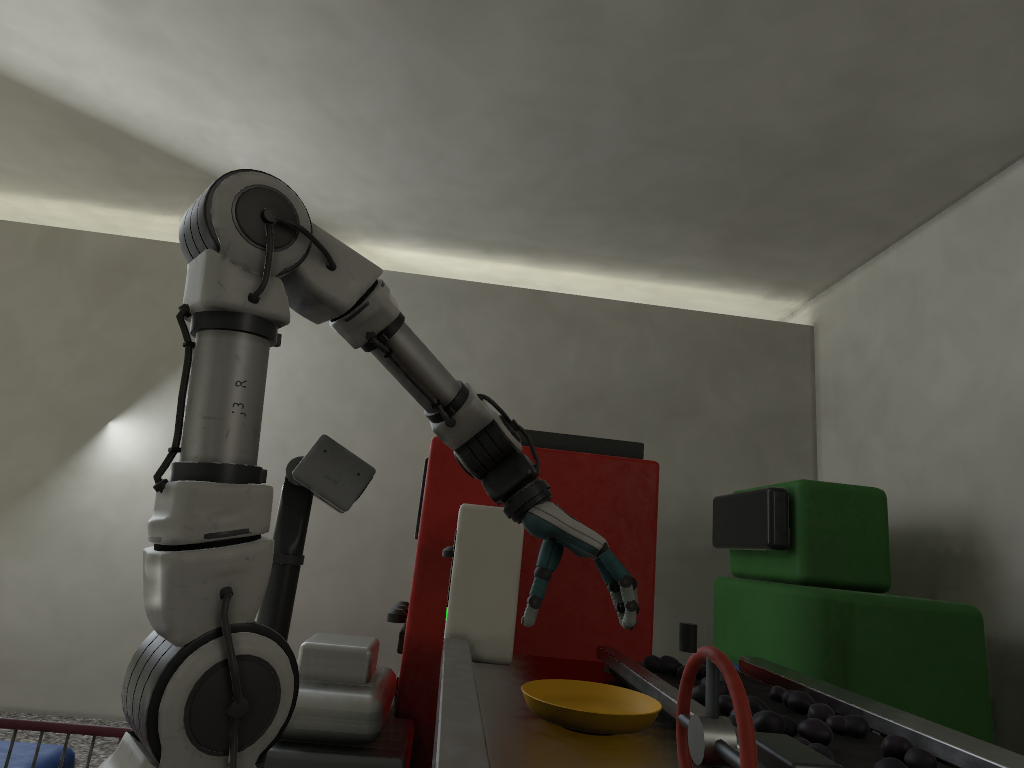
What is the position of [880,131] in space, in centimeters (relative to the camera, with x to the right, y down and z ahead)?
(171.5, -117.5, 291.0)

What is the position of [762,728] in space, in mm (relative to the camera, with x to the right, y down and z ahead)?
(450, 618, 1123)

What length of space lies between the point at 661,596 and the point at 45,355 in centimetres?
431.2

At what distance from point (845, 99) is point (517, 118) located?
4.834ft

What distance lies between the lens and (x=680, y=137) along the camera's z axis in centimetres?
309.0

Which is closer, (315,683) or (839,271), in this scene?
(315,683)

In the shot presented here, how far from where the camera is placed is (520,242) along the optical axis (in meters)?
4.313

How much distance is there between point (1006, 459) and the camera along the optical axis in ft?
9.430

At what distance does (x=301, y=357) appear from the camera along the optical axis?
423.4cm

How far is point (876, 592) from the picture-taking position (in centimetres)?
293.7

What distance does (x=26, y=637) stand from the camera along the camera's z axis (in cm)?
367.4

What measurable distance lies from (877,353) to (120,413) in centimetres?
481.3

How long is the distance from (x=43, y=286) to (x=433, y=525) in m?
3.682

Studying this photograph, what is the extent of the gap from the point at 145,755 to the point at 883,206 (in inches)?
158.08

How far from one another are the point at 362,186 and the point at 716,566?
10.938ft

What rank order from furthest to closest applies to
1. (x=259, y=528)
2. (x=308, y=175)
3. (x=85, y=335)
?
(x=85, y=335) → (x=308, y=175) → (x=259, y=528)

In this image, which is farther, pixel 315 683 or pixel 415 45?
pixel 415 45

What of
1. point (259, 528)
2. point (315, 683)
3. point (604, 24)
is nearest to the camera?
point (259, 528)

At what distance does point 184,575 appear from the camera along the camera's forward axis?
0.511 metres

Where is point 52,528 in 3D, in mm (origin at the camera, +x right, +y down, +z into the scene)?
(-2814, 885, 3830)

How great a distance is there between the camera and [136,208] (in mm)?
4391

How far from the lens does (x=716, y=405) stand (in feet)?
14.534

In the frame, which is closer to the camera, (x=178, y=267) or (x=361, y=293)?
(x=361, y=293)
